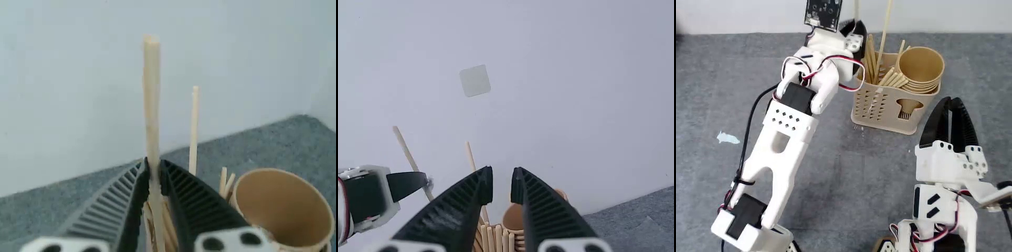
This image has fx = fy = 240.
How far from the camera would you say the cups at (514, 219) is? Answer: 26.9 centimeters
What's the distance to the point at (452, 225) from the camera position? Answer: 8.5 centimeters
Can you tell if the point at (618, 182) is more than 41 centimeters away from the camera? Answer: Yes
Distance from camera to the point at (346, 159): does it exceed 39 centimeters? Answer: Yes
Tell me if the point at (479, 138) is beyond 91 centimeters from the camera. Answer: No
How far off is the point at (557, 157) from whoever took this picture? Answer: 52.0 centimeters
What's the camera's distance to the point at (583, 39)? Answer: 48.6 centimeters
